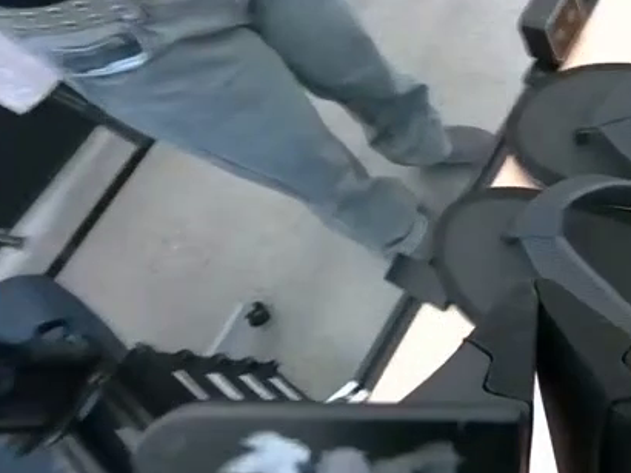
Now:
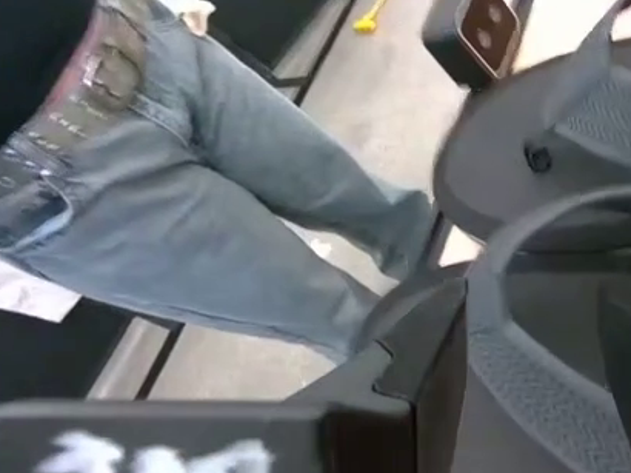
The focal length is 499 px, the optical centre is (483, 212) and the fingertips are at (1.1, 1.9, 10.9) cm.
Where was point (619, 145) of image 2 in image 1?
out of view
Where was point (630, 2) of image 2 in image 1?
out of view
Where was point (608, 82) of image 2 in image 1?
out of view
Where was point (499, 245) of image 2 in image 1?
[559, 192]
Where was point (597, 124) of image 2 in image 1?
[625, 136]
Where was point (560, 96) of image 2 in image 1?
[608, 112]
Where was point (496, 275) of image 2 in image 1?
[558, 210]
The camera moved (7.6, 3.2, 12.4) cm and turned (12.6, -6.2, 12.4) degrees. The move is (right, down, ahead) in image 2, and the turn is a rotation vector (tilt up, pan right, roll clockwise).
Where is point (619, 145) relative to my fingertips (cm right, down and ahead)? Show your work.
Match in image 1: out of view, so can't triangulate
Depth by eye ≈ 17.1 cm
Right of the camera = (x - centre x) × depth / focal length = (619 - 483) × 17.1 / 499 = 4.7 cm
Down from the camera = (y - centre y) × depth / focal length = (145 - 212) × 17.1 / 499 = -2.3 cm
From the fingertips = (right, down, depth) - fingertips = (4.7, -2.3, 17.1) - (1.1, 1.9, 10.9) = (3.6, -4.2, 6.2) cm
Between the fingers? no
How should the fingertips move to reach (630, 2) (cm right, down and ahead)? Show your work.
Match in image 1: out of view, so can't triangulate
Depth by eye ≈ 18.5 cm
Right of the camera = (x - centre x) × depth / focal length = (630 - 483) × 18.5 / 499 = 5.4 cm
Down from the camera = (y - centre y) × depth / focal length = (2 - 212) × 18.5 / 499 = -7.8 cm
From the fingertips = (right, down, depth) - fingertips = (5.4, -7.8, 18.5) - (1.1, 1.9, 10.9) = (4.3, -9.7, 7.6) cm
Between the fingers? no
